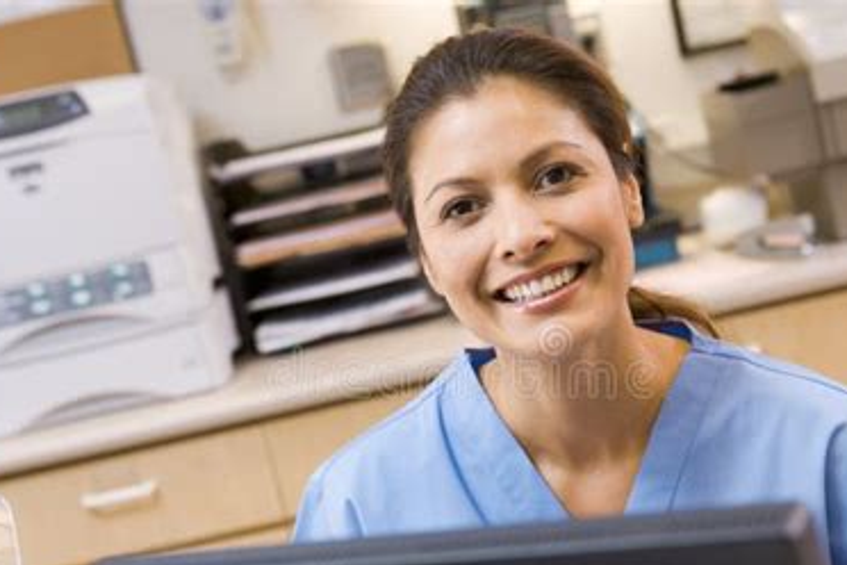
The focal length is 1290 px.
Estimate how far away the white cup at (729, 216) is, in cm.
256.2
